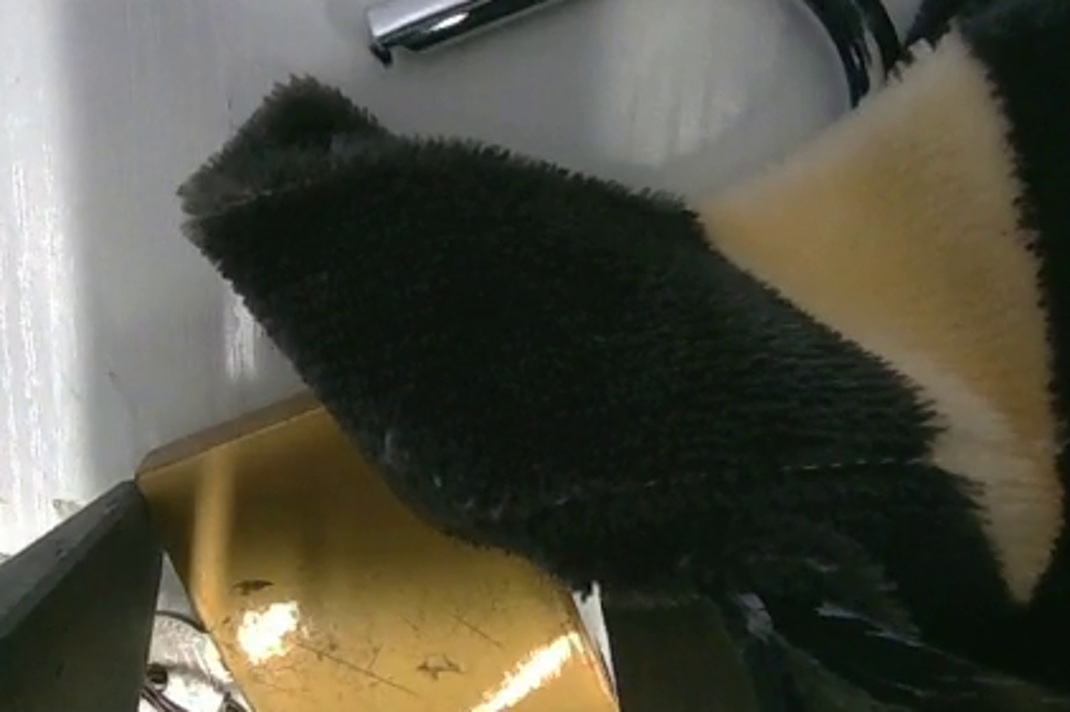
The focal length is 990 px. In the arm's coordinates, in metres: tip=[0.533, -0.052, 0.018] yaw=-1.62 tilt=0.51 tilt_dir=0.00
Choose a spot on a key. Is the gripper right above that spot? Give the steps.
Key: at (188, 698)
Where the gripper would land: (377, 493)
Offset right in the picture ≈ -0.031 m
Offset up in the picture ≈ -0.037 m
Picture right, in the arm's axes = (cos(yaw), sin(yaw)) = (cos(-1.62), sin(-1.62)) = (-0.049, -0.999)
Picture up, in the arm's axes = (-sin(yaw), cos(yaw)) = (0.999, -0.049)
Move = offset right * picture right + offset up * picture up = -0.031 * (-0.049, -0.999) + (-0.037) * (0.999, -0.049) = (-0.035, 0.033) m
Goal = tip + move = (0.533, -0.052) + (-0.035, 0.033) = (0.498, -0.019) m
Length of the move = sqrt((-0.035)^2 + 0.033^2) = 0.048 m
Lined up (within 0.02 m)? 0.048 >= 0.02, so no
